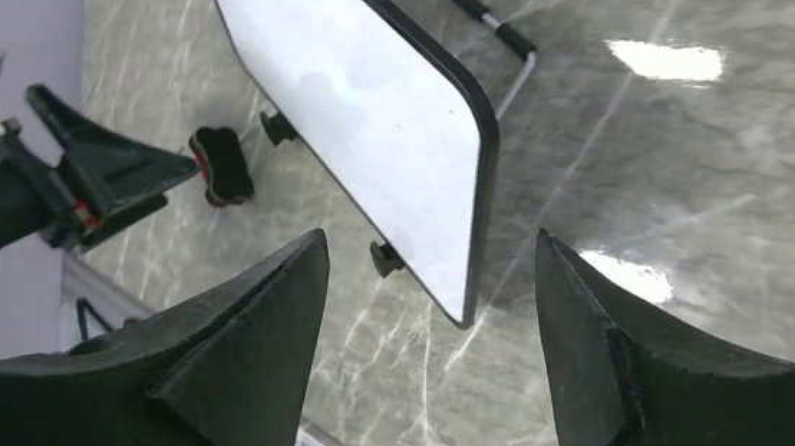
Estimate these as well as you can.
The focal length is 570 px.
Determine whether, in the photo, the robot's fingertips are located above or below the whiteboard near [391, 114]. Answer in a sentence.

In the photo, the robot's fingertips are below the whiteboard near [391, 114].

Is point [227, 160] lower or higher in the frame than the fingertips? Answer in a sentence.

In the frame, point [227, 160] appears higher than the fingertips.

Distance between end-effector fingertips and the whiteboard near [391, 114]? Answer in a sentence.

From the fingertips, the distance to the whiteboard near [391, 114] comes to 105 mm.

